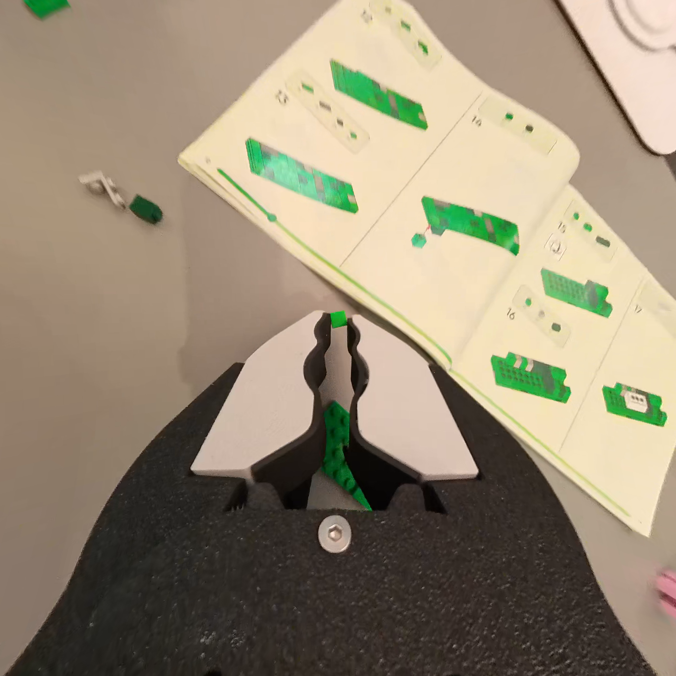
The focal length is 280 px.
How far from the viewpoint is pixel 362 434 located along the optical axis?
71 millimetres

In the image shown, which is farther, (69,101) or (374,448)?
(69,101)

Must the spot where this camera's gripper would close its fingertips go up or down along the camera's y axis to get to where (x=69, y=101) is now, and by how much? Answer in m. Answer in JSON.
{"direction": "up", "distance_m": 0.103}

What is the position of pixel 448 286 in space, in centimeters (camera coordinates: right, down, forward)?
(6.4, -3.0, 16.5)

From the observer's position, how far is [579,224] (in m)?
0.212

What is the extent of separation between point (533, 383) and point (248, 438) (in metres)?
0.198

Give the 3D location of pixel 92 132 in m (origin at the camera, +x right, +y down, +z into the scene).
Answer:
(-0.119, -0.099, 0.137)

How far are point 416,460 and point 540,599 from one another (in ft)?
0.093

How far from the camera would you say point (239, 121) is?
0.506 feet

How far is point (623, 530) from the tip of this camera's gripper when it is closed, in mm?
268

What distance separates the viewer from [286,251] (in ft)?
0.519

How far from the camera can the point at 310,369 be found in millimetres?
94

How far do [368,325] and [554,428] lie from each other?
0.172 m

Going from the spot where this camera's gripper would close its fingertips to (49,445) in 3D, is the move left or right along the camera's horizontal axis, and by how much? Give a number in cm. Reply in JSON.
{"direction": "left", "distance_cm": 12.9}

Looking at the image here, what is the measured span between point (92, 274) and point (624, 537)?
38.0 cm

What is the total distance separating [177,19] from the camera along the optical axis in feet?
0.492

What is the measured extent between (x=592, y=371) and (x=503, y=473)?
209 millimetres

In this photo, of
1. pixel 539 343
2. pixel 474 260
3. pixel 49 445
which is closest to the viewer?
pixel 49 445

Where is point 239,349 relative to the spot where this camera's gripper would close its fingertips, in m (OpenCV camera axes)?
(-0.052, 0.016, 0.006)

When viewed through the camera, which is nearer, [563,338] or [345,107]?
[345,107]

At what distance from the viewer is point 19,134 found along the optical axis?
0.426 feet

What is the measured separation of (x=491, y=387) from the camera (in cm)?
18.5

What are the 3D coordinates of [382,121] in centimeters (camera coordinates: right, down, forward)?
(2.7, -13.4, 17.6)

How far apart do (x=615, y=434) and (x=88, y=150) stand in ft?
1.220

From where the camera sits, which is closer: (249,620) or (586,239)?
(249,620)

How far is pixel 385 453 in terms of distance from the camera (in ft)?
0.219

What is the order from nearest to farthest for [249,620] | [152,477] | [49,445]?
[249,620], [152,477], [49,445]
